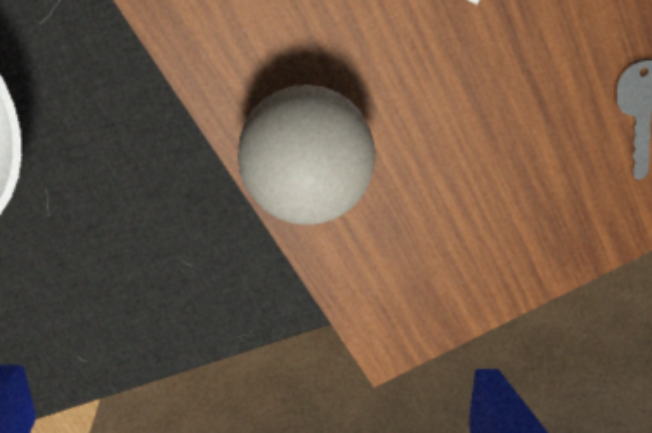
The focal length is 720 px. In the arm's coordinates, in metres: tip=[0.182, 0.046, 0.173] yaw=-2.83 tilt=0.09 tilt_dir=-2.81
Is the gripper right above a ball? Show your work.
Ball: at (306, 155)
Going straight down, the gripper lands at: (259, 120)
Offset right in the picture ~ 0.017 m
Offset up in the picture ~ -0.009 m
Picture right, in the arm's axes = (cos(yaw), sin(yaw)) = (cos(-2.83), sin(-2.83)) = (-0.952, -0.307)
Picture up, in the arm's axes = (-sin(yaw), cos(yaw)) = (0.307, -0.952)
Move = offset right * picture right + offset up * picture up = 0.017 * (-0.952, -0.307) + (-0.009) * (0.307, -0.952) = (-0.019, 0.003) m
New position = tip + move = (0.182, 0.046) + (-0.019, 0.003) = (0.163, 0.049) m
Distance to move = sqrt((-0.019)**2 + 0.003**2) = 0.019 m
Lined up (within 0.02 m)? 0.019 < 0.02, so yes
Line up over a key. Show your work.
Key: at (640, 104)
Going straight down, the gripper lands at: (259, 120)
Offset right in the picture ~ 0.171 m
Offset up in the picture ~ -0.006 m (as if seen from straight overhead; perspective puts the point's pixel above the landing spot)
Picture right, in the arm's axes = (cos(yaw), sin(yaw)) = (cos(-2.83), sin(-2.83)) = (-0.952, -0.307)
Picture up, in the arm's axes = (-sin(yaw), cos(yaw)) = (0.307, -0.952)
Move = offset right * picture right + offset up * picture up = 0.171 * (-0.952, -0.307) + (-0.006) * (0.307, -0.952) = (-0.165, -0.047) m
New position = tip + move = (0.182, 0.046) + (-0.165, -0.047) = (0.017, -0.001) m
Distance to move = sqrt((-0.165)**2 + (-0.047)**2) = 0.172 m
Lined up before moving (within 0.02 m)? 0.172 >= 0.02, so no
